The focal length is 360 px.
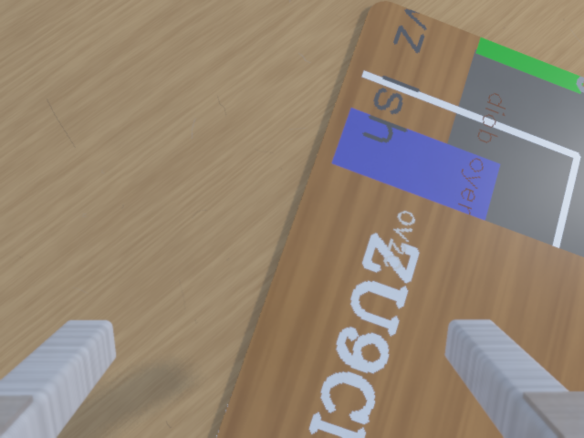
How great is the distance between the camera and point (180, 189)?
0.526 feet

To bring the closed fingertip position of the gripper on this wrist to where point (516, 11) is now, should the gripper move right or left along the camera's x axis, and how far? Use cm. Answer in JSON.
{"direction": "right", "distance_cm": 12.0}

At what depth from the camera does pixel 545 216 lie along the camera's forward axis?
6.72 inches

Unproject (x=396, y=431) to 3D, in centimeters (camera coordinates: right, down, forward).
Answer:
(4.4, 9.0, 15.2)

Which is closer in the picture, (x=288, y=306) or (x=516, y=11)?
(x=288, y=306)

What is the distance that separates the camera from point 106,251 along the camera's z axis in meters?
0.154

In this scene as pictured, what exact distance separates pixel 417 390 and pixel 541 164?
12.2 centimetres

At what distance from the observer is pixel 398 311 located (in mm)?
159

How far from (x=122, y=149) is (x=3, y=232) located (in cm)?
6.0

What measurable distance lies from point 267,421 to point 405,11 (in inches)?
7.90

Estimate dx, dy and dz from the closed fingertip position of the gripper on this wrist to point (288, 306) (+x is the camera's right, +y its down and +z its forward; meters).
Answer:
(0.001, 0.005, 0.056)

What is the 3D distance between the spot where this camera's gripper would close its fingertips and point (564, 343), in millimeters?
144

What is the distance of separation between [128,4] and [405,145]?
147 millimetres

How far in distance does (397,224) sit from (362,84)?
0.226 feet

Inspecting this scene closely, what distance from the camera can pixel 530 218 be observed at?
170 millimetres

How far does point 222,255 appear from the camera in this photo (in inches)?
6.23

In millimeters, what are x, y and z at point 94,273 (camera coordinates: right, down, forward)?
(-84, 23, 153)

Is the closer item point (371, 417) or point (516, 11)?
point (371, 417)

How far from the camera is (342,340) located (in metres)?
0.155

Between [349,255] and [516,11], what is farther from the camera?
[516,11]

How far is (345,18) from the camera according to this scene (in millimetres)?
178

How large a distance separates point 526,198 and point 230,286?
14.5cm

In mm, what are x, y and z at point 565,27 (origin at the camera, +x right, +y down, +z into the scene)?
(144, -100, 188)

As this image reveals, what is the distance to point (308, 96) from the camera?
0.171 meters

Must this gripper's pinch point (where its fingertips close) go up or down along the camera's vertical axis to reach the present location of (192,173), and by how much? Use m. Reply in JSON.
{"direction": "up", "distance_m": 0.053}
